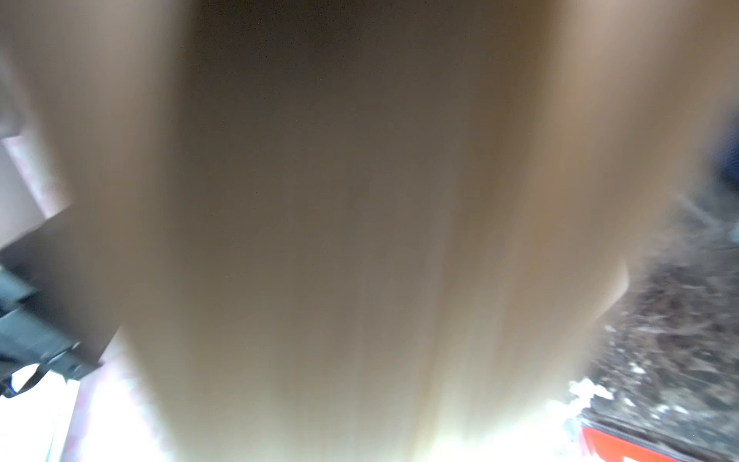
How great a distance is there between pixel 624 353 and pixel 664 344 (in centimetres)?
1.8

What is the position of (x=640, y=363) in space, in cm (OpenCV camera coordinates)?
(15.2, 6.8, 14.3)

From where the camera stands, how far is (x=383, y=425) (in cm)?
6.9

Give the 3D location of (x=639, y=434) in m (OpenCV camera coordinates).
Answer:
(0.148, 0.103, 0.139)

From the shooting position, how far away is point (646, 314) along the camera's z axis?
144 millimetres

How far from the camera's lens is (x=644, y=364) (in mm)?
142

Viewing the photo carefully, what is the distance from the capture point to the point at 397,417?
0.116 metres

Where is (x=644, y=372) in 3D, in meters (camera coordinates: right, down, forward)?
(0.152, 0.072, 0.141)

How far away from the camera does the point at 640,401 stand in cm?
14.1

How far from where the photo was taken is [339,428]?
116 millimetres

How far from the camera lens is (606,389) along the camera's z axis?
153 millimetres

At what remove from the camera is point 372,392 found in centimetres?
8.3

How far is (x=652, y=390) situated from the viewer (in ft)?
0.454
